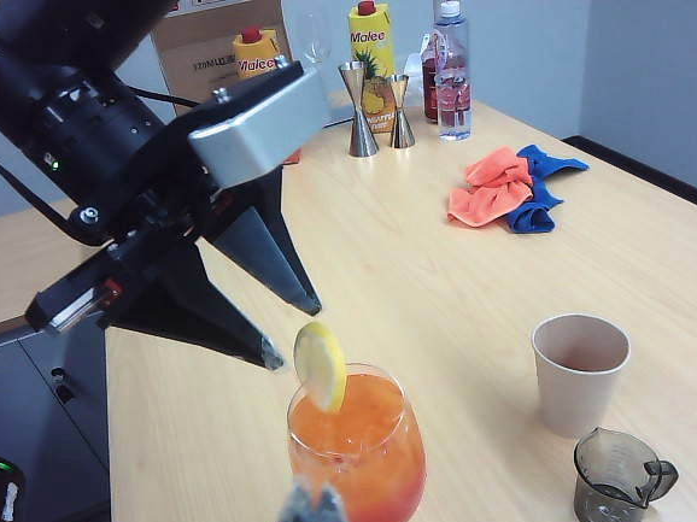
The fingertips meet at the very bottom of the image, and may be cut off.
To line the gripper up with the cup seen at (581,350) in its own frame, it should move 0.194 metres right and 0.223 metres down.
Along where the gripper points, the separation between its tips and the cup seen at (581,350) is 0.332 metres.
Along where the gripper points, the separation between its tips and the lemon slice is 0.177 metres.
